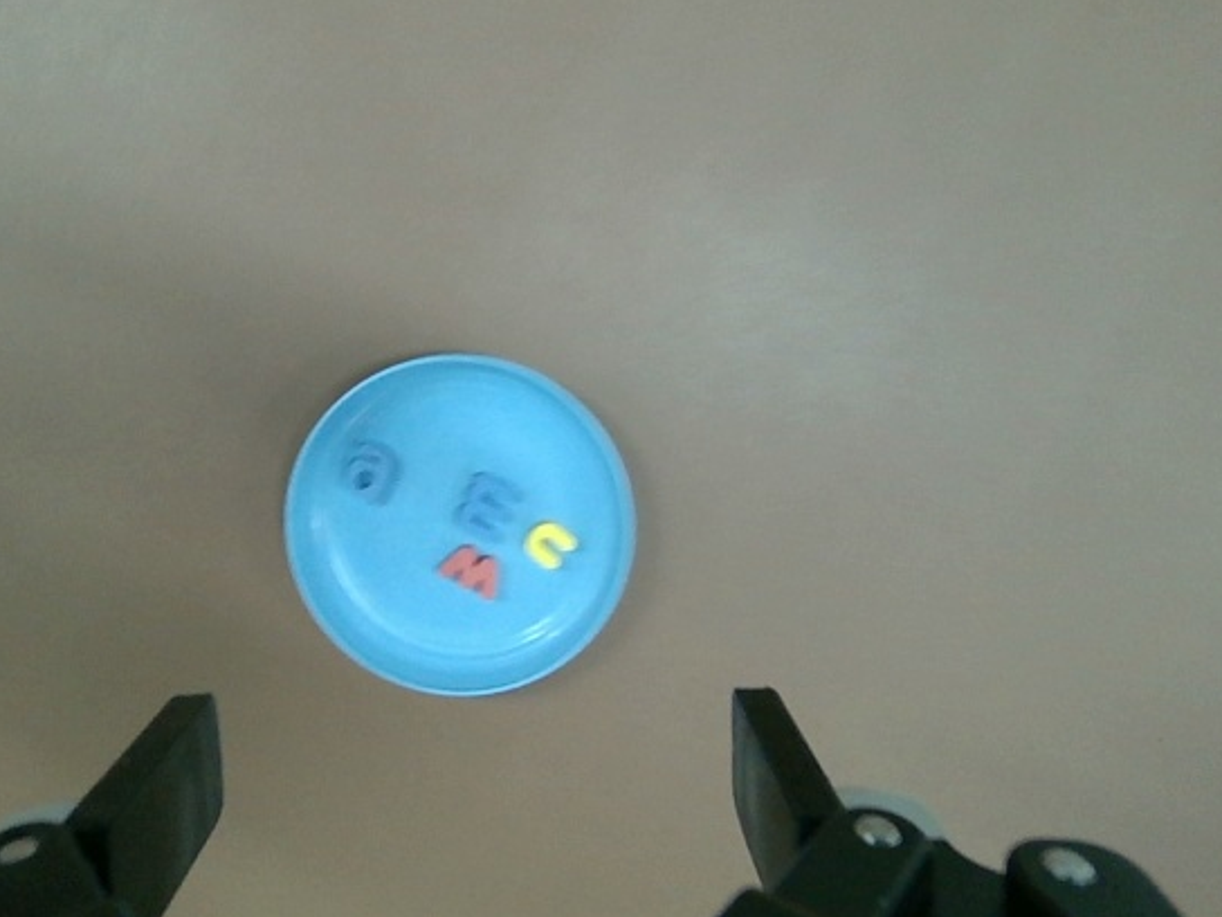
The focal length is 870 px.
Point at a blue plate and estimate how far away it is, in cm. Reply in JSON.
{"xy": [463, 506], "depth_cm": 51.0}
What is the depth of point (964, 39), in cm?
47.6
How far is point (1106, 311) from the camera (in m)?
0.483
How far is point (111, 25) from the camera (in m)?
0.507
